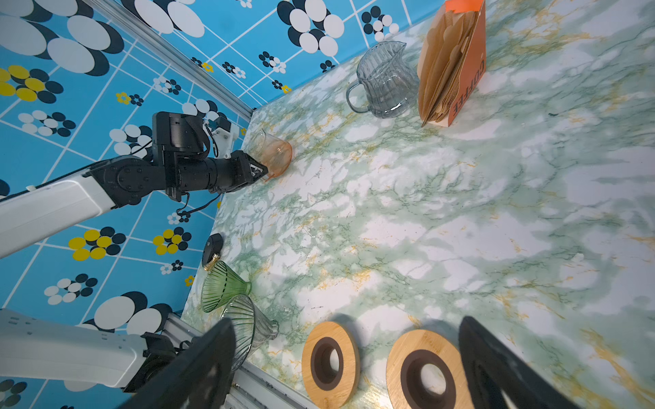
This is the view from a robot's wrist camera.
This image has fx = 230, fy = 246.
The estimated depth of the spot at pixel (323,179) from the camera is 516 mm.
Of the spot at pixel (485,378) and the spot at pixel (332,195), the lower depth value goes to the spot at pixel (485,378).
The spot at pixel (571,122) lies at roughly 282 mm from the camera.
